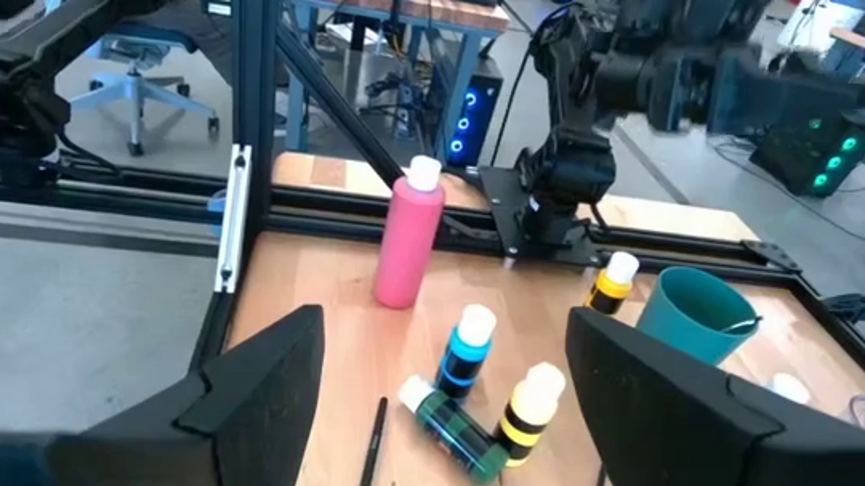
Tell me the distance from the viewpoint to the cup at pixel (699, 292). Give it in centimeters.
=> approx. 48.3 cm
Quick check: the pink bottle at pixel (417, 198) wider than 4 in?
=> no
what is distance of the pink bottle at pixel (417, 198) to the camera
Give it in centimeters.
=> approx. 47.0 cm
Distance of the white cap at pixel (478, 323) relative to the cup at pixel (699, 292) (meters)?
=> approx. 0.228 m
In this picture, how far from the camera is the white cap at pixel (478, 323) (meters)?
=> approx. 0.413 m
